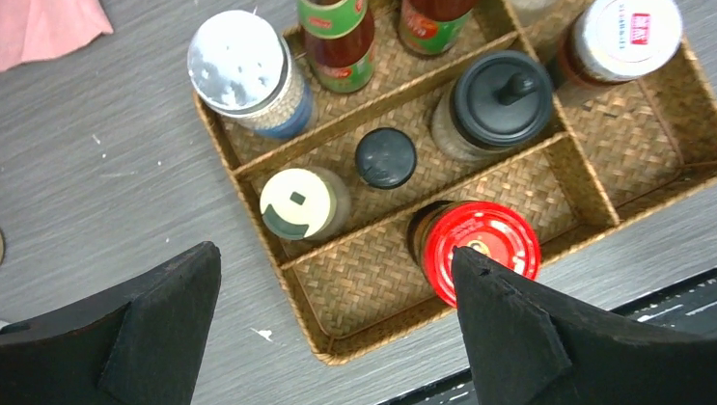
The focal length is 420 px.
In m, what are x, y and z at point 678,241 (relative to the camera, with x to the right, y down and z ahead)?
(0.281, 0.034, 0.375)

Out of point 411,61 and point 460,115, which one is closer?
point 460,115

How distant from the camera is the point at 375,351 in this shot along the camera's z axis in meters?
0.383

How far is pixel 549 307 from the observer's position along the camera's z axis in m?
0.089

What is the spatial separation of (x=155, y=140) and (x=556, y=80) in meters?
0.355

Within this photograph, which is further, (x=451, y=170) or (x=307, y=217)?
(x=451, y=170)

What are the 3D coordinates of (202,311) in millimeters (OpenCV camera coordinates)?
(-49, 34, 128)

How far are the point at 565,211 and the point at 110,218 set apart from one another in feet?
1.381

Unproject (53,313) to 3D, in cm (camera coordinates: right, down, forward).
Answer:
(-6.3, 2.3, 8.3)

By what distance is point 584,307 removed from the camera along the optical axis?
0.091m

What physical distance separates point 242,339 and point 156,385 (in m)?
0.308

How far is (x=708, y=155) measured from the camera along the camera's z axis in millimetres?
344

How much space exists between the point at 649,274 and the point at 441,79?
0.253 metres

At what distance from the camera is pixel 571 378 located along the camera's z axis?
0.073 metres

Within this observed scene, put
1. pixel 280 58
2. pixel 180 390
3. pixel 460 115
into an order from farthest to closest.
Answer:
pixel 460 115
pixel 280 58
pixel 180 390

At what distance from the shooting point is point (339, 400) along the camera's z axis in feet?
1.262

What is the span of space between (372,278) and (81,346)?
32.1 centimetres

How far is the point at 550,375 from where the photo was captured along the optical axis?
3.17 inches

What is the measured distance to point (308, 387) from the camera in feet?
1.264

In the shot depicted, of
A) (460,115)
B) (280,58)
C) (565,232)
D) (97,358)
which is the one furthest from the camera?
(565,232)

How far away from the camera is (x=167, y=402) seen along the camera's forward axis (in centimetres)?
10.3

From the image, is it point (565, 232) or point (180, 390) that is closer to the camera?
point (180, 390)
